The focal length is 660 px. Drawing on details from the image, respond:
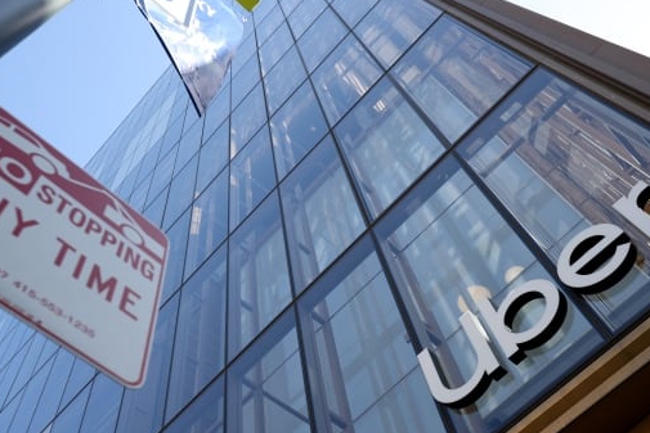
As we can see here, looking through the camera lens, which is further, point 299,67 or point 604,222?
point 299,67

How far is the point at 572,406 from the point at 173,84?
26883 millimetres

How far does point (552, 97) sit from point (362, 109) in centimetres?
420

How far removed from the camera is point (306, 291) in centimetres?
822

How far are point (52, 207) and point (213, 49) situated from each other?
10.8 ft

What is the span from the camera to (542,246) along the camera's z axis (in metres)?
5.48

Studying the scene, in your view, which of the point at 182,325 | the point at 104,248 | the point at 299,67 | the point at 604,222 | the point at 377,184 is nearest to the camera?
the point at 104,248

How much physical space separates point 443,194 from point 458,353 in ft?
7.06

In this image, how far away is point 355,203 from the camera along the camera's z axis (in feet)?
28.4

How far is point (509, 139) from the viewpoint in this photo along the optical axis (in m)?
6.78

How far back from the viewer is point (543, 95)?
6767 millimetres

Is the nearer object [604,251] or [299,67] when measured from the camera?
[604,251]

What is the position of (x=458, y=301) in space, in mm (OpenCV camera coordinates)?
(1200, 763, 5920)

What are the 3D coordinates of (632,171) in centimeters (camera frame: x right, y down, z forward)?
(248, -36, 537)

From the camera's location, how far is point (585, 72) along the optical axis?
6.41 m

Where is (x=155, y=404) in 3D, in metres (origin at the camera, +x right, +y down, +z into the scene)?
(-2.59, 2.86, 9.98)

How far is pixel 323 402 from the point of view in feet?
21.8

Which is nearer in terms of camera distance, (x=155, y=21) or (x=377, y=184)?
(x=155, y=21)

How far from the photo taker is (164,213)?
53.5ft

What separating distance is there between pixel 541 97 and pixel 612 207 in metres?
1.95

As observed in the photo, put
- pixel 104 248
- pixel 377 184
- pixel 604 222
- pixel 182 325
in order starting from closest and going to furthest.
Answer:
1. pixel 104 248
2. pixel 604 222
3. pixel 377 184
4. pixel 182 325

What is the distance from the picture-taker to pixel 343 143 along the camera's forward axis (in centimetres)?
1024

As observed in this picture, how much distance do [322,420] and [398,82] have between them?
214 inches
